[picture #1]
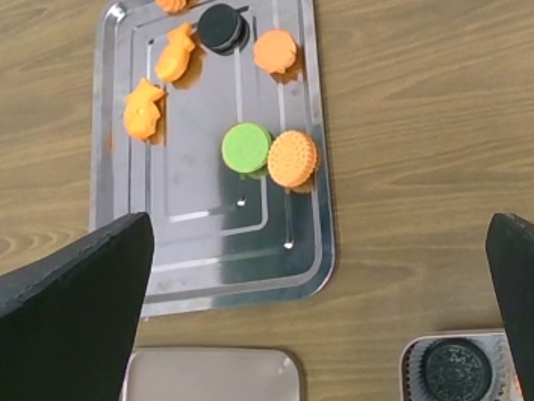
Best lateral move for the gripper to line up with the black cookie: right.
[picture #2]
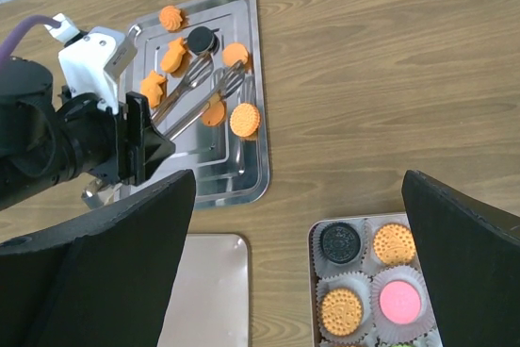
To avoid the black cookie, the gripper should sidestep left.
